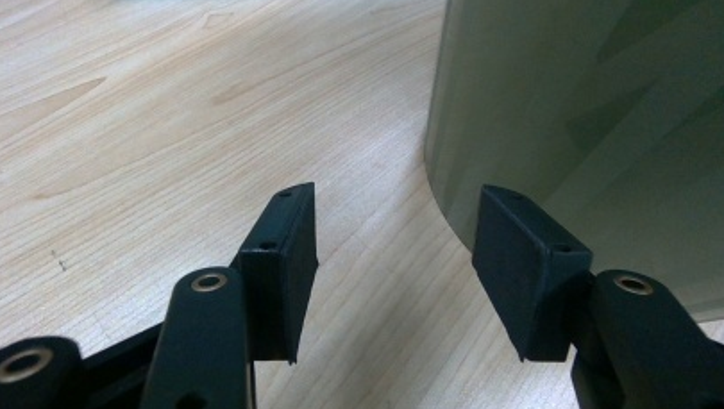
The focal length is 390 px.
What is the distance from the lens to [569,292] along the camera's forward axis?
2.92 inches

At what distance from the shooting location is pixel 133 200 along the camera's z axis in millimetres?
175

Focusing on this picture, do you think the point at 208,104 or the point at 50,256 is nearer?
the point at 50,256

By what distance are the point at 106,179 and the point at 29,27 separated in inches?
5.02

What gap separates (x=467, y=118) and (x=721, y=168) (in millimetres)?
73

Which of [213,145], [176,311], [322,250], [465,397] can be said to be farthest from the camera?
[213,145]

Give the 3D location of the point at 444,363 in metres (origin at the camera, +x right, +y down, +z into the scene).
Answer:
(0.032, 0.061, 0.149)

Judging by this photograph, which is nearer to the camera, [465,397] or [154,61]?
[465,397]

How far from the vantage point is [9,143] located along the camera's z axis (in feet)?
0.610

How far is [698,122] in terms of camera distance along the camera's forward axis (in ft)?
0.270

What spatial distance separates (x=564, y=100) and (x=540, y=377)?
0.348 ft

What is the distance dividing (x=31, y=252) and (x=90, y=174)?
0.135ft

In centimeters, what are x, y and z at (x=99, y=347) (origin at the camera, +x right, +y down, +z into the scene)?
(-9.9, 5.4, 14.4)

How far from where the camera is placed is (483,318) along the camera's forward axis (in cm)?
15.8

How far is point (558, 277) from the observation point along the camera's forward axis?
7.4 centimetres

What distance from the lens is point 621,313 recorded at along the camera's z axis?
0.062 meters

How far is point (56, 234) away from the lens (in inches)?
6.50

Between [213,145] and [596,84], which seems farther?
[213,145]

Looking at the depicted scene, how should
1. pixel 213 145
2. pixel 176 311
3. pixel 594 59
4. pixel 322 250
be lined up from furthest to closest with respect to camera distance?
pixel 213 145
pixel 322 250
pixel 594 59
pixel 176 311

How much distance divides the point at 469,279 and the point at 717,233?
0.085 m

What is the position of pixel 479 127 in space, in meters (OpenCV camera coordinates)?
(0.039, -0.026, 0.129)

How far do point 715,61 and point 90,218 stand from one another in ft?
0.699

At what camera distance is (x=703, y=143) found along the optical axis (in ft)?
0.260
